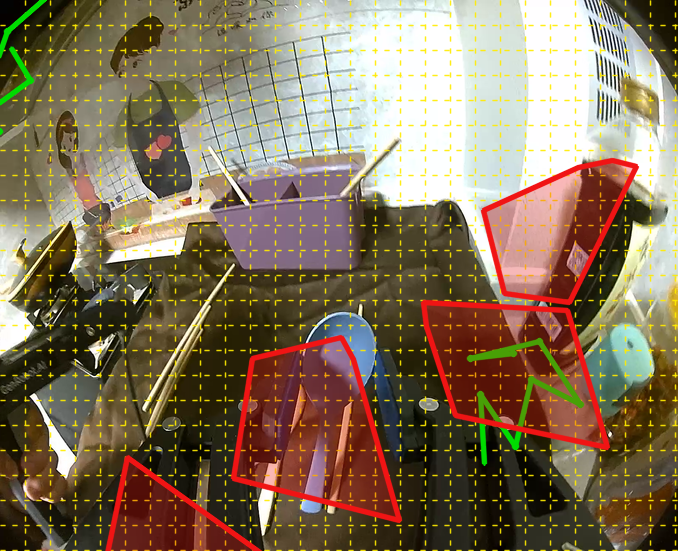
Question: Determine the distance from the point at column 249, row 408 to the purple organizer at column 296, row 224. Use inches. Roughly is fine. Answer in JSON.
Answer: {"estimate_in": 9}

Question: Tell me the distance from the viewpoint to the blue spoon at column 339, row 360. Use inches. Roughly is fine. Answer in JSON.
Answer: {"estimate_in": 5}

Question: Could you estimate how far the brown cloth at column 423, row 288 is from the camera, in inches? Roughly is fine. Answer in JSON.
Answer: {"estimate_in": 11}

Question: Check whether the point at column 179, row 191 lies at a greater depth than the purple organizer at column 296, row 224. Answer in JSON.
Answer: {"estimate": true}

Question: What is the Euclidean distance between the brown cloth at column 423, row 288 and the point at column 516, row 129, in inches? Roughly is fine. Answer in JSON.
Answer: {"estimate_in": 8}

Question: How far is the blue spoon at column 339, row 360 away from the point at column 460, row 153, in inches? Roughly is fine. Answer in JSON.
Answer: {"estimate_in": 14}

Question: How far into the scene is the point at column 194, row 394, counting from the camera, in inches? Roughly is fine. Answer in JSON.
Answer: {"estimate_in": 9}

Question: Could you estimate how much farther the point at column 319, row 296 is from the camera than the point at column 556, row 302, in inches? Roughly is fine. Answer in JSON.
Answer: {"estimate_in": 5}

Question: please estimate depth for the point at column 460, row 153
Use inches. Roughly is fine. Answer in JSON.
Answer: {"estimate_in": 13}

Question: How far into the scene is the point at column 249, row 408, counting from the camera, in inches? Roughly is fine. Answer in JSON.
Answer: {"estimate_in": 3}

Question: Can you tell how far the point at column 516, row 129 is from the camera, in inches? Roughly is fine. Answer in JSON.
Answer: {"estimate_in": 6}

